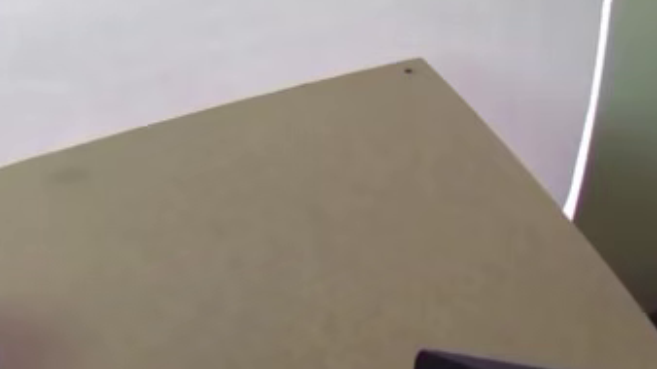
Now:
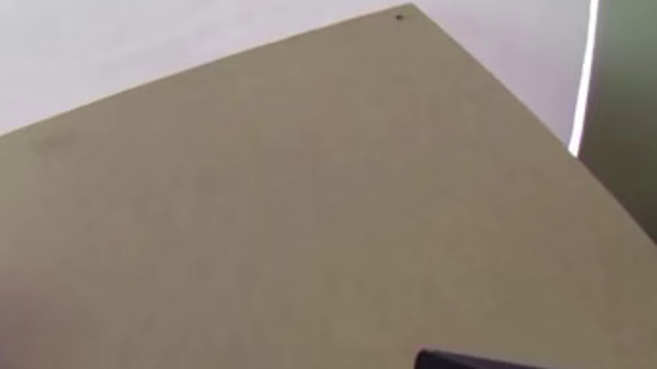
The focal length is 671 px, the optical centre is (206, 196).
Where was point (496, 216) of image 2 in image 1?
[490, 271]
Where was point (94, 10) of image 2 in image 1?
[114, 47]
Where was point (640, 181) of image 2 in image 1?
[634, 237]
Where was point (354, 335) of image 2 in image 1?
out of view
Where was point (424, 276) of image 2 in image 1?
[418, 325]
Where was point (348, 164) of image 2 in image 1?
[352, 213]
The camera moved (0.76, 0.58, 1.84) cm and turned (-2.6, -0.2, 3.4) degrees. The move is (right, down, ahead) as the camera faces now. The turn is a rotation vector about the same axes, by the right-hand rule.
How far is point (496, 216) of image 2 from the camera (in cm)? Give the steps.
In image 1: (490, 271)
Lens distortion: too large to triangulate
Estimated depth: about 34.7 cm
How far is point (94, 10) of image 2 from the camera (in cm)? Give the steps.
In image 1: (114, 47)
Lens distortion: too large to triangulate
Estimated depth: about 52.1 cm
